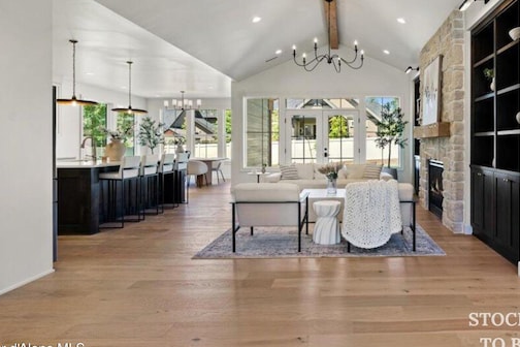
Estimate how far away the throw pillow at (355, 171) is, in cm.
747.7
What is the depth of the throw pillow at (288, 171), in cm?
733.2
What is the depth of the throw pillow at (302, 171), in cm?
741.8
